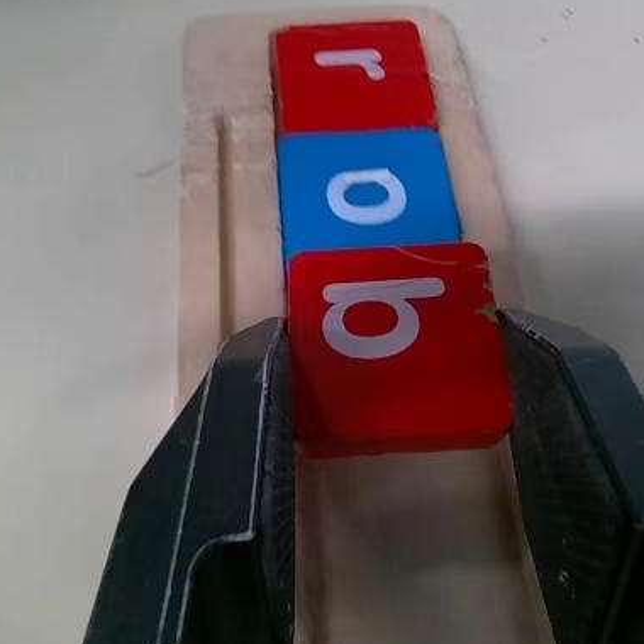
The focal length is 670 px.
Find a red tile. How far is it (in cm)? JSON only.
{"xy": [397, 358], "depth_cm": 10.3}
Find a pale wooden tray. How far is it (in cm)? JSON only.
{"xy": [424, 627], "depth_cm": 9.5}
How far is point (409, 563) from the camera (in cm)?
9.8
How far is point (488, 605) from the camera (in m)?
0.096
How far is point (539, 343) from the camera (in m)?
0.087
